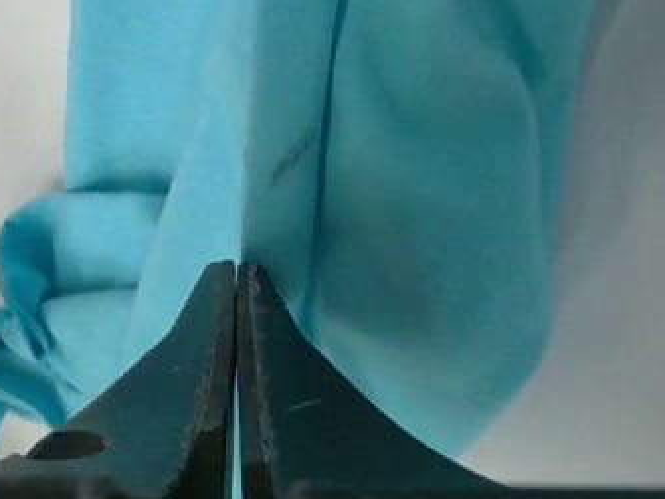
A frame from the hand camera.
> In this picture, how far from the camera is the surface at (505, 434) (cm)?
It's roughly 14.7 cm from the lens.
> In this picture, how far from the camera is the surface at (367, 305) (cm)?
It's roughly 14.9 cm from the lens.
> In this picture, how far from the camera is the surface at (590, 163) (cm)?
It's roughly 12.8 cm from the lens.
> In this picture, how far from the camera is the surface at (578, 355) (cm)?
It's roughly 13.6 cm from the lens.
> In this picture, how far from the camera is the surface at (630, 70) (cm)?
It's roughly 12.2 cm from the lens.
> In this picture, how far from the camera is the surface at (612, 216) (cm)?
It's roughly 12.8 cm from the lens.
